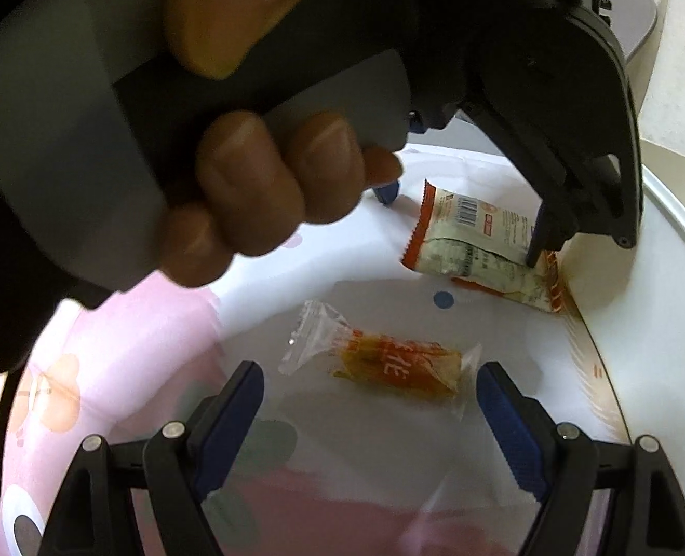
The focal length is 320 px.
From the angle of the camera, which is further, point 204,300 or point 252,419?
point 204,300

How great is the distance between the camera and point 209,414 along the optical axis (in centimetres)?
8.0

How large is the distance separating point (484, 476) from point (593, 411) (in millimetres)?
64

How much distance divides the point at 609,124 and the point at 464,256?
11.1 cm

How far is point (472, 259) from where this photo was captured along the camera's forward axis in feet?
0.48

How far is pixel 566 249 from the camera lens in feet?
0.47

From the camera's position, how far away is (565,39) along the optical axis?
32 millimetres

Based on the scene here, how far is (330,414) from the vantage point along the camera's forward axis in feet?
0.38

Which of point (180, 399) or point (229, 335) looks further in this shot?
point (229, 335)

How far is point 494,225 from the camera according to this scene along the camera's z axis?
160 mm

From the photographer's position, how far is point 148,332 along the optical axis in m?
0.14

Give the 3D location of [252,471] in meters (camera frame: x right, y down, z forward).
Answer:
(-0.036, 0.074, 0.102)

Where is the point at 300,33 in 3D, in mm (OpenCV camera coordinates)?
(-7, -37, 37)

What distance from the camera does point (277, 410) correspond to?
11.8cm

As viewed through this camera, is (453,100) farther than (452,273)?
No

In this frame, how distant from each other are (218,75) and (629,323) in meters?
0.16

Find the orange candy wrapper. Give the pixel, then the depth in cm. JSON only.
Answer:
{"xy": [395, 363], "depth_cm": 11.3}
